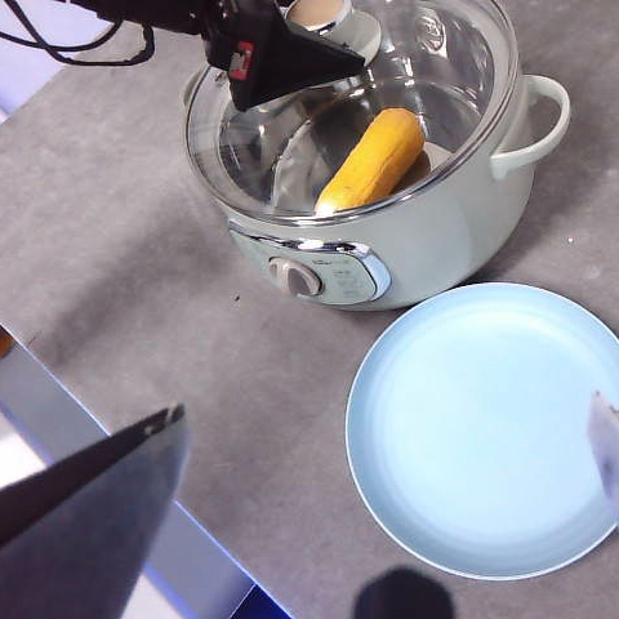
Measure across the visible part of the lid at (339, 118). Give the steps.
Actual size ≈ 23.0 cm
Edge pixels: (203, 182), (514, 37)
Size in the image = √((514 - 203)² + (182 - 37)²) = 343 px
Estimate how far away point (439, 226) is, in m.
0.376
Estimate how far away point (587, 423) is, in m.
0.386
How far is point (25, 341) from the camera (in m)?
0.558
